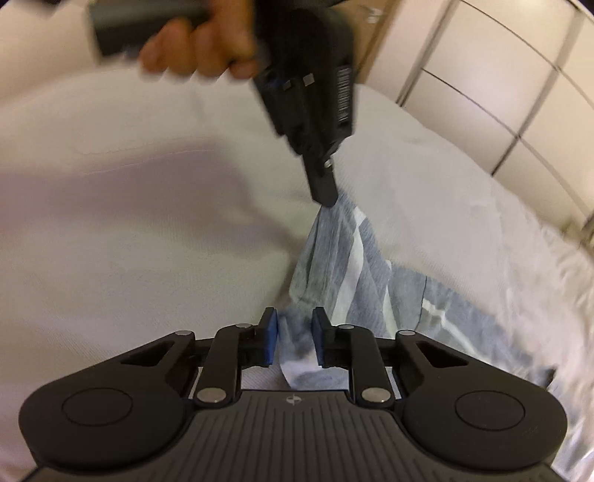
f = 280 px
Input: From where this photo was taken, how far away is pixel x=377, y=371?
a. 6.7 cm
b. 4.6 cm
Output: a
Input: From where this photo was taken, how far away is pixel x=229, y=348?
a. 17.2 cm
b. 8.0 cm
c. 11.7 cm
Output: b
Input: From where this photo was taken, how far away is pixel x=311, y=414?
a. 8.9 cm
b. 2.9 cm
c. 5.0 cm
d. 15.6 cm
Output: c
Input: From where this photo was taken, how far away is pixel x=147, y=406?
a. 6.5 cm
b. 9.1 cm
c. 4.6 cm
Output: c
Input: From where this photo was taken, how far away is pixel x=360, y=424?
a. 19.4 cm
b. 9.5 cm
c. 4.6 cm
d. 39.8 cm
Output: c
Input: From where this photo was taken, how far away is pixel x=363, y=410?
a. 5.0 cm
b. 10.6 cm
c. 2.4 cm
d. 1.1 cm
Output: a
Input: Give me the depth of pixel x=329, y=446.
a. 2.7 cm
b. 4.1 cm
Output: b
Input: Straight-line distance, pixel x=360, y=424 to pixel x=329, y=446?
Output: 0.9 cm
